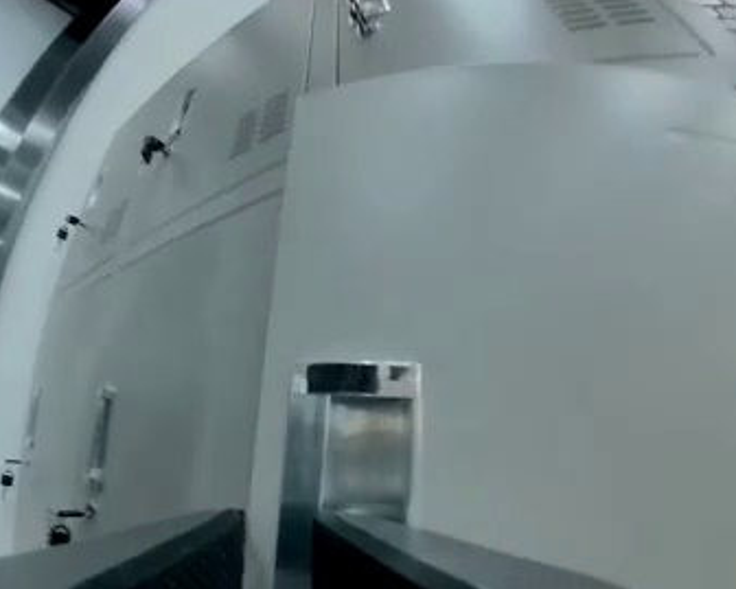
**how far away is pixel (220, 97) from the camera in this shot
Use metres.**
0.371 metres.

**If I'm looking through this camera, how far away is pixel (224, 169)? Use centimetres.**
29.4 centimetres.

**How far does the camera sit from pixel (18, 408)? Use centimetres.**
36.0 centimetres.

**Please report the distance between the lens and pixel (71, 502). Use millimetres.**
230 millimetres.

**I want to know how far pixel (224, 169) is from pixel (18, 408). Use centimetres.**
58.3 centimetres.

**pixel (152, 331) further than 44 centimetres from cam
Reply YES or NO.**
NO.

